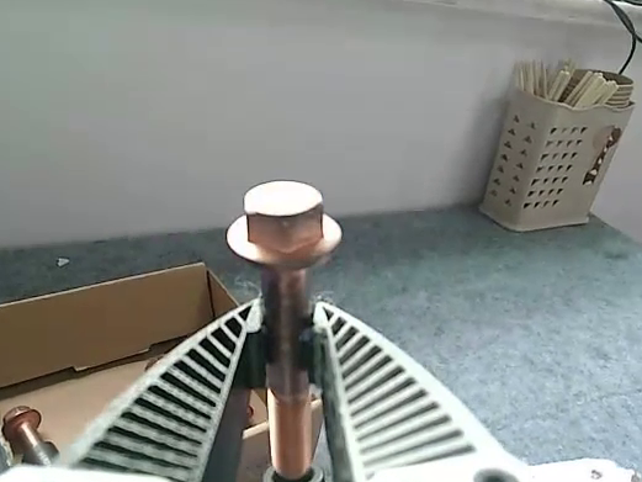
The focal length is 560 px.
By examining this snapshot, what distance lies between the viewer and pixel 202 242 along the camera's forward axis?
537 millimetres

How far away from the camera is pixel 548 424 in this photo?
0.400 metres

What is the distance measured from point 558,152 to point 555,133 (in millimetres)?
29

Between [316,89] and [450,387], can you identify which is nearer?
[450,387]

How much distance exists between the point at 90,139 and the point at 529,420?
40.8 centimetres

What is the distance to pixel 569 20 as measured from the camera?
2.113ft

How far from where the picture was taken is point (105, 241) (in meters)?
0.510

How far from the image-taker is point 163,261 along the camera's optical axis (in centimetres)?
49.6

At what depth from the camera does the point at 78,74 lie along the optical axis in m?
0.438

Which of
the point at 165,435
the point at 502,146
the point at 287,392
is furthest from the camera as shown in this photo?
the point at 502,146

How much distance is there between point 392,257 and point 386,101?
166 millimetres

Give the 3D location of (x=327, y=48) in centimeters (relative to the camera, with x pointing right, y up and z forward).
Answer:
(0.6, 18.4, 53.0)

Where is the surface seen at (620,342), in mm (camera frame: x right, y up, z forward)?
(268, -90, 510)

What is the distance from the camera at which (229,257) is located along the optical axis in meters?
0.523

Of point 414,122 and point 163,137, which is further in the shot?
point 414,122

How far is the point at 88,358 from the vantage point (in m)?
0.363

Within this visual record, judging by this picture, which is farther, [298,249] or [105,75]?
[105,75]

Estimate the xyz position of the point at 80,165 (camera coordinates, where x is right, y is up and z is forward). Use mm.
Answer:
(-207, 65, 472)

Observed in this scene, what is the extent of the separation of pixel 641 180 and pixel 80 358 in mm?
836

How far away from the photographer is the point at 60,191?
0.475 meters

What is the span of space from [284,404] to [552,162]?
603 millimetres

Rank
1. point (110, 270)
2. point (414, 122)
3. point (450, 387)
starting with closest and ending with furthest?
point (450, 387) < point (110, 270) < point (414, 122)

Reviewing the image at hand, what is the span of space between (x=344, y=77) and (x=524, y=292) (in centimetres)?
27.9
